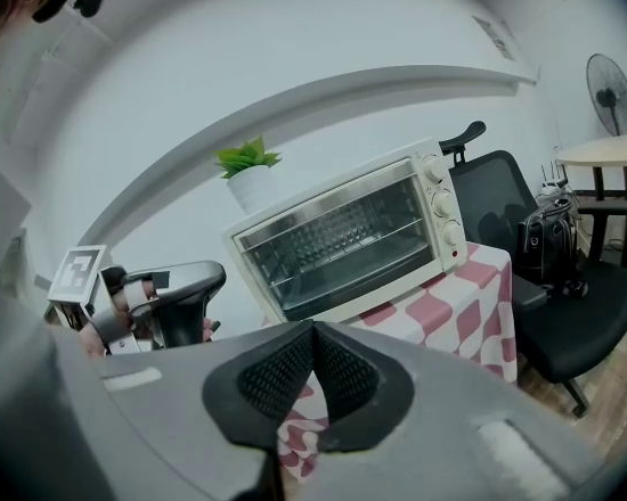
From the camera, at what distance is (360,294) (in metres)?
0.320

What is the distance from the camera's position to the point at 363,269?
322 mm

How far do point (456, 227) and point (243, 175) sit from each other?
42.7 cm

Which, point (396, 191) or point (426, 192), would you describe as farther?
point (396, 191)

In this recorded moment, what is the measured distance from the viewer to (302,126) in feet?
2.359

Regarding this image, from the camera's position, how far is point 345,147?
74.7cm

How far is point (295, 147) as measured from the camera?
2.419 ft

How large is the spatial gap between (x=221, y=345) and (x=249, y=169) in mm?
343

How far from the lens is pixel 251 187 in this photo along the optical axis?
0.335 m

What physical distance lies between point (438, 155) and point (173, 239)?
112.9cm

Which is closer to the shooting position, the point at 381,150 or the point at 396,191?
the point at 396,191

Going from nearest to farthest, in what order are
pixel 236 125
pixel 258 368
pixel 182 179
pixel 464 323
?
pixel 258 368 < pixel 464 323 < pixel 236 125 < pixel 182 179

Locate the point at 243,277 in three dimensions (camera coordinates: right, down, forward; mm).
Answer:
(-123, 48, 289)

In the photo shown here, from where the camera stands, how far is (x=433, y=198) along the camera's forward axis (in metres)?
0.255

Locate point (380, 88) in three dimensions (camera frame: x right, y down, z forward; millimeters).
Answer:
(370, -889, 686)

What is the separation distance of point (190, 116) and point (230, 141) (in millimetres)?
224

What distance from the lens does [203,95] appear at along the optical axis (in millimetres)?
516

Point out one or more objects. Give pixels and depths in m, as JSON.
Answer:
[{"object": "knobs", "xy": [441, 198], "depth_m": 0.247}]
